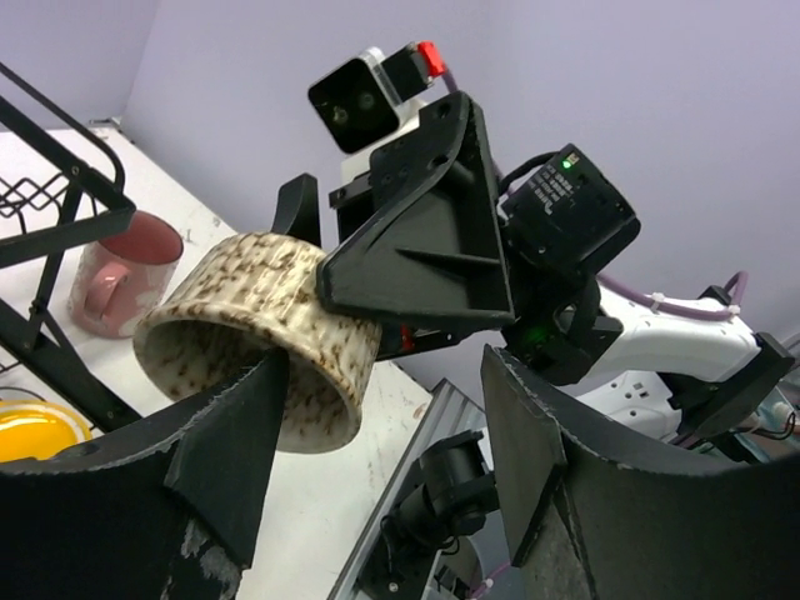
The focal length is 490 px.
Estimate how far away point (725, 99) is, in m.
0.588
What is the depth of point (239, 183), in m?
0.844
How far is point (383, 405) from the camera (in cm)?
72.0
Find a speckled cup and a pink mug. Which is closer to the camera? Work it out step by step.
Speckled cup: at (245, 300), depth ≈ 13.1 cm
Pink mug: at (126, 269), depth ≈ 47.0 cm
Comparison: 13.1 < 47.0
Closer to the camera: speckled cup
